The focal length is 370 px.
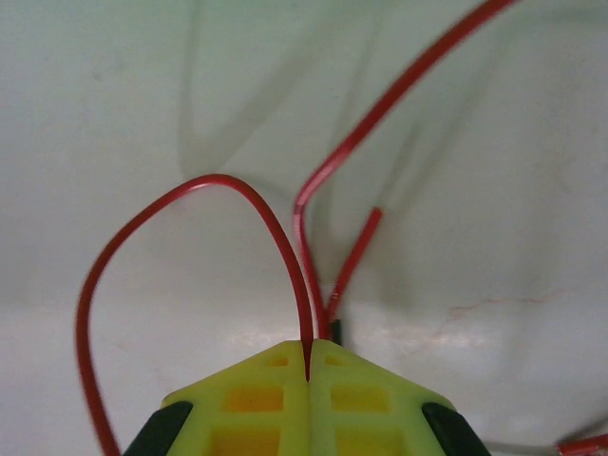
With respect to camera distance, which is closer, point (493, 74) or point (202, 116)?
point (493, 74)

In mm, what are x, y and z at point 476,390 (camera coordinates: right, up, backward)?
(51, -48, -108)

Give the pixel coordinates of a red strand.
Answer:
(201, 182)

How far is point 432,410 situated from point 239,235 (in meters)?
0.07

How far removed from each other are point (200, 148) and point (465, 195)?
0.07 metres

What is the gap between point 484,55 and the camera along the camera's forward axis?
8.5 centimetres

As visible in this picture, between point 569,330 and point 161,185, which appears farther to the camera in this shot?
point 161,185

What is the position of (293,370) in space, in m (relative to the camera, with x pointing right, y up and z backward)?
(-0.002, -0.029, -0.076)

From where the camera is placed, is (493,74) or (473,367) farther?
(473,367)

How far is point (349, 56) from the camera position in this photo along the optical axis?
9.2 cm

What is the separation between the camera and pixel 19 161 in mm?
129

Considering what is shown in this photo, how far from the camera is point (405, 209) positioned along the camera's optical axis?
0.10 m

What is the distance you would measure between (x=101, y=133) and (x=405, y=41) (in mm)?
94

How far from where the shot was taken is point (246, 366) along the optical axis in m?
0.08

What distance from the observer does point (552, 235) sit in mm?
91

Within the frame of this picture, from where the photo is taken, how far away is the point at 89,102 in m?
0.12

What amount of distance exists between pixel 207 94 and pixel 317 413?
86 mm

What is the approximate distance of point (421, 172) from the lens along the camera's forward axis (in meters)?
0.10
